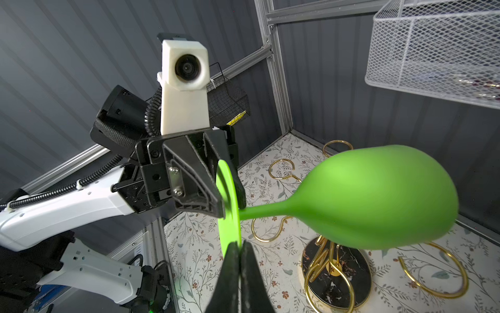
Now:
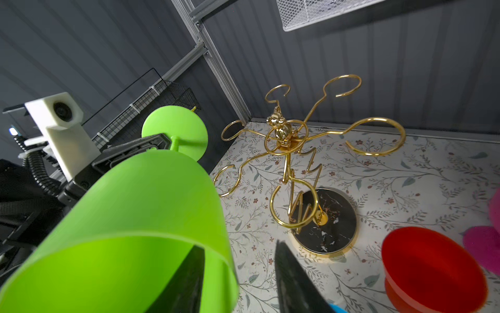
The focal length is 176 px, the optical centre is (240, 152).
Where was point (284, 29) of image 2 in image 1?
[366, 81]
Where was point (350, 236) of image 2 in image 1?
[359, 300]
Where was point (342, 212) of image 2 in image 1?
[358, 273]
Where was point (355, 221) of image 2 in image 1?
[369, 287]
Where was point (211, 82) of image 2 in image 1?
[265, 85]
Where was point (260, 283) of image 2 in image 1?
hidden
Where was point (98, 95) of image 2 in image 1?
hidden
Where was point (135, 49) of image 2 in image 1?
[207, 40]
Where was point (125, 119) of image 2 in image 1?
hidden
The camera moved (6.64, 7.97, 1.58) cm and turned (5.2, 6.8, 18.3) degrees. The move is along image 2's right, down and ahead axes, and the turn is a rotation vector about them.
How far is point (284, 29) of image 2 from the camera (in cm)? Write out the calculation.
Match in image 1: (366, 81)
Lens distortion: small, but non-square pixels can throw off triangulation
Estimated depth ≈ 37.5 cm
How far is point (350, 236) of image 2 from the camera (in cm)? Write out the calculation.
Match in image 1: (359, 300)
Lens distortion: small, but non-square pixels can throw off triangulation
Estimated depth ≈ 37.6 cm
